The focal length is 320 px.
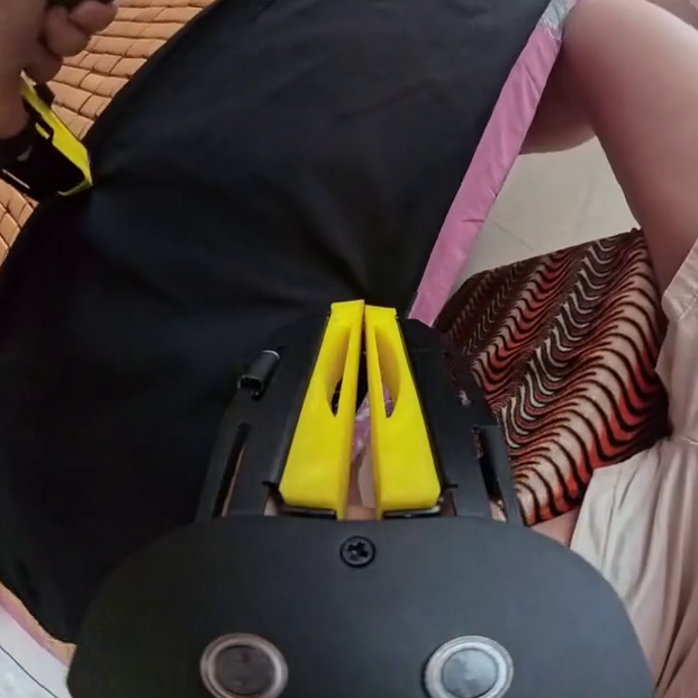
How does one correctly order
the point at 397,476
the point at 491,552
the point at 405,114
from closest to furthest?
1. the point at 491,552
2. the point at 397,476
3. the point at 405,114

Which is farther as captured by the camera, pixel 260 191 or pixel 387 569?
pixel 260 191

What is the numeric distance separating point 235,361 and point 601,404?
0.287m

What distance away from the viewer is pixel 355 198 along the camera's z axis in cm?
18.7

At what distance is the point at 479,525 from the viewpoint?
2.08 inches

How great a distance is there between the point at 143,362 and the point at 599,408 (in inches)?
13.95

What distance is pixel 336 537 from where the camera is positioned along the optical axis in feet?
0.175

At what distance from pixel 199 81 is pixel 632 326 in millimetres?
413

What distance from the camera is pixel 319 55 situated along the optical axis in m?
0.167

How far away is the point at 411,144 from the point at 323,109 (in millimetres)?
67

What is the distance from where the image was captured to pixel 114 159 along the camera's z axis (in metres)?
0.179

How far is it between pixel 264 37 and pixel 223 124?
88 millimetres

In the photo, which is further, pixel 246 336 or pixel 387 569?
pixel 246 336

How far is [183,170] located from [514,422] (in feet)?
1.203

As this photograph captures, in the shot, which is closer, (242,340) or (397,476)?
(397,476)

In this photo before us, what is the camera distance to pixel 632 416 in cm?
20.2

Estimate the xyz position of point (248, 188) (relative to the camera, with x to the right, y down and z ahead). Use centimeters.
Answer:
(-6.7, -10.2, 18.2)

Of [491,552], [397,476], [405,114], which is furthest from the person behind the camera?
[405,114]

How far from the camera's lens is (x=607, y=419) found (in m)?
0.207

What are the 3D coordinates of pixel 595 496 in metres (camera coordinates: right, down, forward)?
(0.186, 0.122, 0.187)

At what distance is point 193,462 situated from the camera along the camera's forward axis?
0.209 meters

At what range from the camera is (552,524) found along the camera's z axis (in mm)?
210

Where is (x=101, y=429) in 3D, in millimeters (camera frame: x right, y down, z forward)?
(-195, 70, 205)
